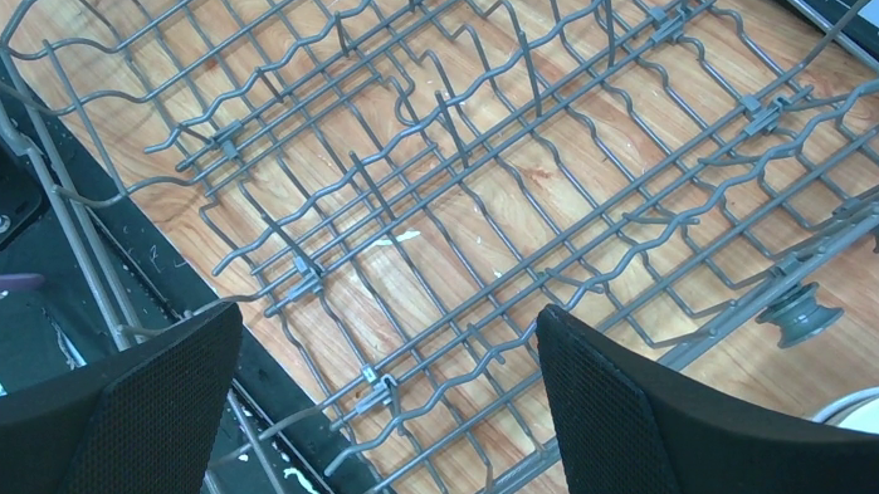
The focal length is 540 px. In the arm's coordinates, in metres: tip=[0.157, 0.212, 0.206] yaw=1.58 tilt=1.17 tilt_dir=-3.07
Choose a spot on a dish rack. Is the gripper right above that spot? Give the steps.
Dish rack: pixel (504, 191)
Where the gripper would land: (450, 368)
Gap right in the image ≈ 0.038 m
Gap up in the image ≈ 0.112 m
Image right, in the arm's axes = (cos(yaw), sin(yaw)) = (cos(1.58), sin(1.58)) = (-0.009, 1.000)
Image up, in the arm's axes = (-sin(yaw), cos(yaw)) = (-1.000, -0.009)
Move = gap right × image right + gap up × image up = 0.038 × (-0.009, 1.000) + 0.112 × (-1.000, -0.009) = (-0.112, 0.037) m
Goal = tip + move = (0.157, 0.212) + (-0.112, 0.037) = (0.045, 0.249) m
Distance to move = √((-0.112)² + 0.037²) = 0.118 m
Lined up (within 0.02 m)? 0.118 ≥ 0.02, so no
